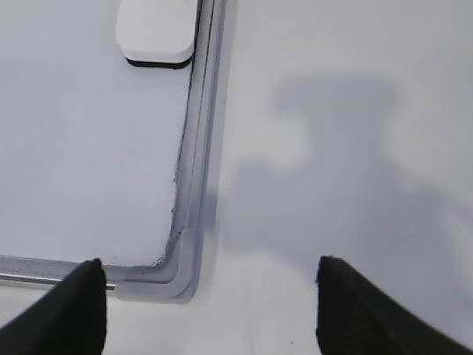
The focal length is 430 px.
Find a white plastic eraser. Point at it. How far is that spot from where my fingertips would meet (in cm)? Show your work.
Where the fingertips would meet: at (209, 285), depth ≈ 12.1 cm
White plastic eraser: at (155, 30), depth ≈ 33.6 cm
Ahead = object depth - fingertip depth = 33.6 - 12.1 = 21.5 cm
Right of the fingertips ≈ -4.4 cm
Down from the fingertips ≈ -15.3 cm
Total distance = √(ahead² + right² + down²) = √(21.5² + (-4.4)² + (-15.3)²) = 26.8 cm
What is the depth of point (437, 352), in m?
0.07
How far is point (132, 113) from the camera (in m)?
0.34
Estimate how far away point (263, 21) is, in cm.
38.7
